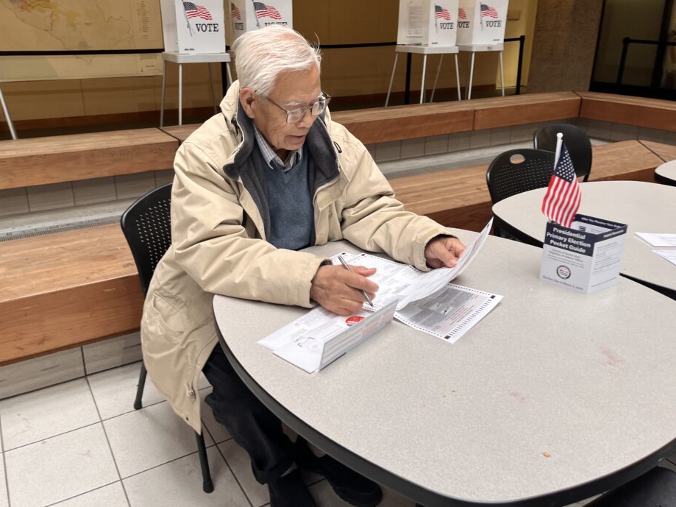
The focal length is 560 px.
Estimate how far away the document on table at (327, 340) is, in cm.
116.0
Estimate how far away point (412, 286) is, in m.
1.304
